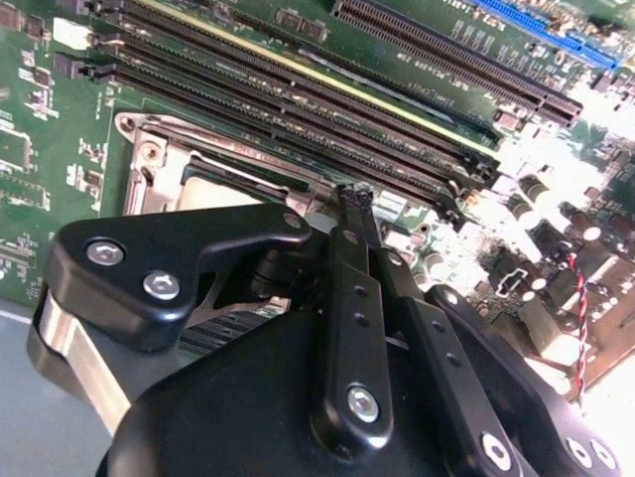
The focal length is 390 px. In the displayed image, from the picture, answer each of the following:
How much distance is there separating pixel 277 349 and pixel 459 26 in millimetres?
119

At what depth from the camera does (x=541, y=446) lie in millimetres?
83

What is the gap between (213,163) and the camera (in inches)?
5.91

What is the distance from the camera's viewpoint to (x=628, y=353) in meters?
0.152

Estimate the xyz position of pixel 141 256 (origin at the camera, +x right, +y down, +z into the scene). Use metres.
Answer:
(-0.034, 0.004, 0.076)

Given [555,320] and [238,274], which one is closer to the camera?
[238,274]

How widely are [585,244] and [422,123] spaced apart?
8.9 cm

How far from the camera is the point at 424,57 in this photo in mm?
124

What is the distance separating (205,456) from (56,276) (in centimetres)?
4.2

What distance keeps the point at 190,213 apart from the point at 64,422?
139mm

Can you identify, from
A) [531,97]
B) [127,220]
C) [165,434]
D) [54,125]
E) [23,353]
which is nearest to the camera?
[165,434]

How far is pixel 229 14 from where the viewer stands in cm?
12.7

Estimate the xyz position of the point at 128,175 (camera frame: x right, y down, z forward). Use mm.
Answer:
(-78, -25, 161)

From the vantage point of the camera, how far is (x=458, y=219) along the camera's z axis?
5.83 inches

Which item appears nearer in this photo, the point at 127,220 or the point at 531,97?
the point at 127,220

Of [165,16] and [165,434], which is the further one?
[165,16]

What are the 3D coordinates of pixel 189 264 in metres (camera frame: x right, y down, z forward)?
(-0.026, 0.006, 0.081)

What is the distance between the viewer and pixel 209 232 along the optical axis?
9.3 centimetres

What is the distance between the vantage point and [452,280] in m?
0.182

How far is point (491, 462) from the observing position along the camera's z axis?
0.204 feet

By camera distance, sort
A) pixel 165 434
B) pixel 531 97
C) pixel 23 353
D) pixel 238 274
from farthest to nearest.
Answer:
pixel 23 353 > pixel 531 97 > pixel 238 274 > pixel 165 434

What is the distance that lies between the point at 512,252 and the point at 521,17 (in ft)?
0.309

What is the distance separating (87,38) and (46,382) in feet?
0.502
